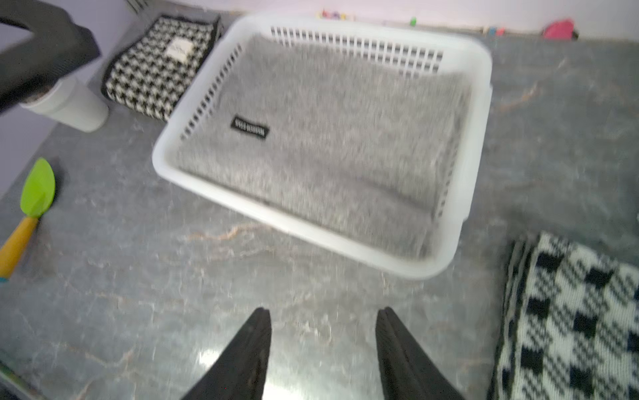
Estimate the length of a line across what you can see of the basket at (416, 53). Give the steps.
True size ≈ 34.7 cm
Edges: (197, 74), (477, 172)
Size in pixels = √((477 − 197)² + (172 − 74)²) = 297 px
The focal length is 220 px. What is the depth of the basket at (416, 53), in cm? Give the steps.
Distance from the camera = focal length × true size / size in pixels = 220 × 34.7 / 297 = 25.7 cm
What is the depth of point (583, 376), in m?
0.20
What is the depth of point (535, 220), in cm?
28.4
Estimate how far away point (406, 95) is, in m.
0.27
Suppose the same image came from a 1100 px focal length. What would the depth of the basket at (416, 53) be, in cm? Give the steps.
Distance from the camera = focal length × true size / size in pixels = 1100 × 34.7 / 297 = 128.5 cm
